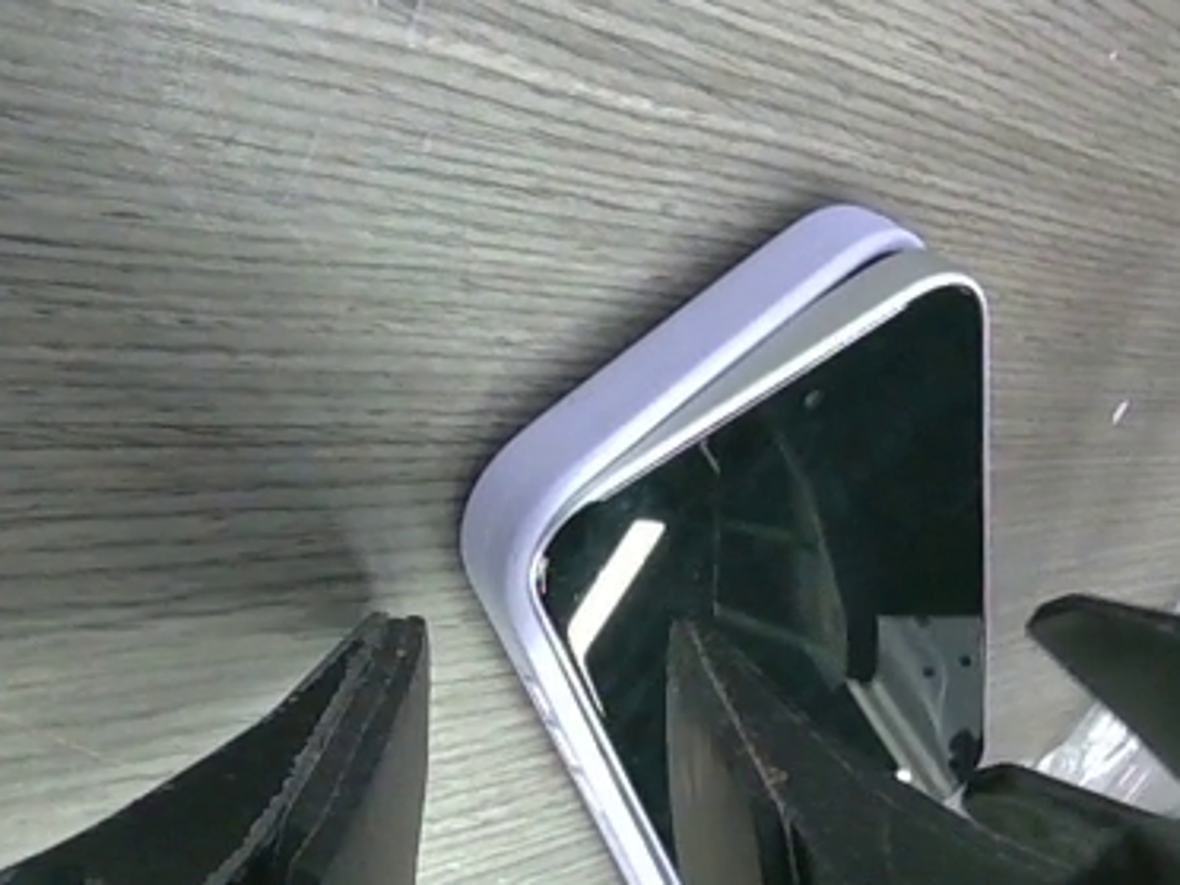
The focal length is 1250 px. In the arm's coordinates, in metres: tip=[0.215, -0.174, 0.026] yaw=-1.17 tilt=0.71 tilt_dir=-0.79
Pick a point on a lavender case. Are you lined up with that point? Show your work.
Lavender case: pixel (499, 559)
Spot straight below the gripper: (531, 638)
Error right in the picture ≈ -0.001 m
Error up in the picture ≈ 0.010 m
Picture right, in the arm's axes = (cos(yaw), sin(yaw)) = (cos(-1.17), sin(-1.17)) = (0.390, -0.921)
Picture up, in the arm's axes = (-sin(yaw), cos(yaw)) = (0.921, 0.390)
Move = error right * picture right + error up * picture up = -0.001 * (0.390, -0.921) + 0.010 * (0.921, 0.390) = (0.009, 0.005) m
New position = tip + move = (0.215, -0.174) + (0.009, 0.005) = (0.224, -0.169) m
Distance to move = sqrt(0.009^2 + 0.005^2) = 0.010 m
Lined up (within 0.02 m)? 0.010 < 0.02, so yes
